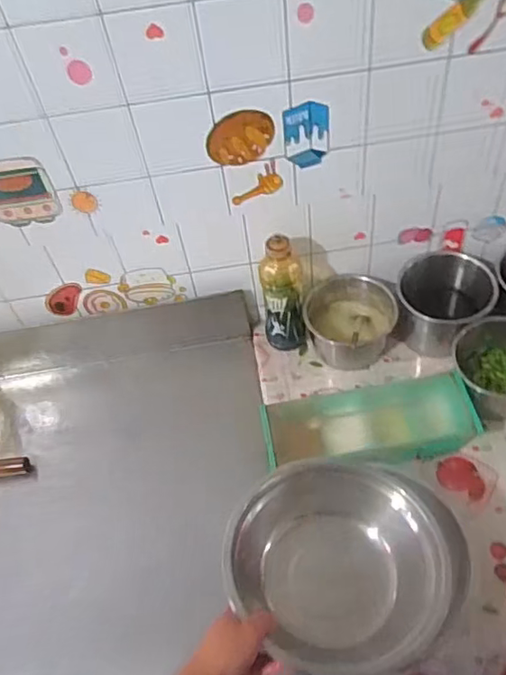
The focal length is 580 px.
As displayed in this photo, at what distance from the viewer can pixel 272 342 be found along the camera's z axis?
1022mm

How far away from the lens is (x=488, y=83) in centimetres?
78.2

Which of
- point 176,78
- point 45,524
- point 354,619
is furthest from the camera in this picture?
point 45,524

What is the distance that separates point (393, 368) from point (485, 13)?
507mm

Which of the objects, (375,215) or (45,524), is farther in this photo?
(375,215)

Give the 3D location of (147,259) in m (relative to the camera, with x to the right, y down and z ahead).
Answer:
(-0.165, -0.118, 0.945)

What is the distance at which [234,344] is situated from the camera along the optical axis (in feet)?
3.80

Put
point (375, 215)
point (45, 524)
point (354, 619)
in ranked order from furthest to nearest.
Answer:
point (375, 215) > point (45, 524) > point (354, 619)

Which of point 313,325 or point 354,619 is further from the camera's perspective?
point 313,325

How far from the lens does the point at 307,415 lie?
850mm

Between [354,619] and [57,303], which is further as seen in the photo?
[57,303]

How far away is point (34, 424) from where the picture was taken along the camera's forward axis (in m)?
1.00

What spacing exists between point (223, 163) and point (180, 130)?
71mm

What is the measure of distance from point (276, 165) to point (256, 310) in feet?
0.87

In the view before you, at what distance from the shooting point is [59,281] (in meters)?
0.96

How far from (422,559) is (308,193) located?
0.54 metres

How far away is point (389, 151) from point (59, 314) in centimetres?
58.6

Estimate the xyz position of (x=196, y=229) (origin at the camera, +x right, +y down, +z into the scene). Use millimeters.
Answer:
(-84, -159, 907)

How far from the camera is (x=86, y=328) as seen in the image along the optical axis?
1.05 m

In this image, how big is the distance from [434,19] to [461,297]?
454mm

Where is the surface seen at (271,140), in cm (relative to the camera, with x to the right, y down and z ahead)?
(2.6, -25.8, 81.1)

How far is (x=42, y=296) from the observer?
3.221 feet

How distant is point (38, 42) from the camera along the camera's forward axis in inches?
27.31
